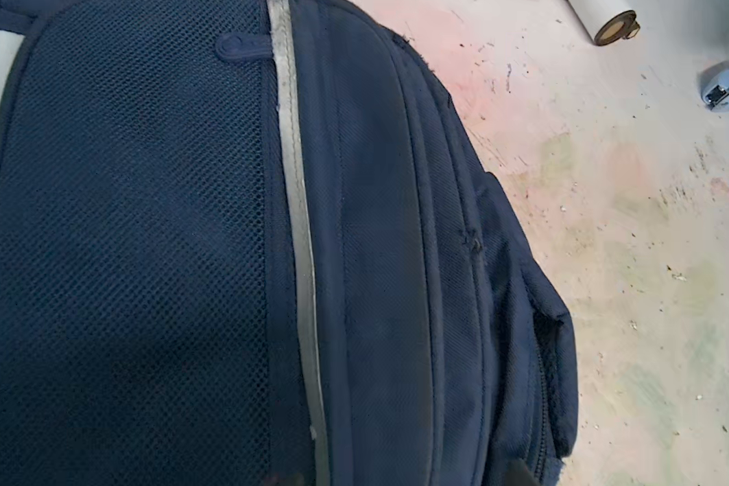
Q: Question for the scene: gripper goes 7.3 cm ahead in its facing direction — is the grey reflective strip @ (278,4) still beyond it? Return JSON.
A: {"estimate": true}
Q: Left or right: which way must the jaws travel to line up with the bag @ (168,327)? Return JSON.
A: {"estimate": "left"}
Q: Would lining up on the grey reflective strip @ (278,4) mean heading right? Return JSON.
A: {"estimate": false}
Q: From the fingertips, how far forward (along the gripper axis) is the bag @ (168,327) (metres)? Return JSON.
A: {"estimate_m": 0.072}
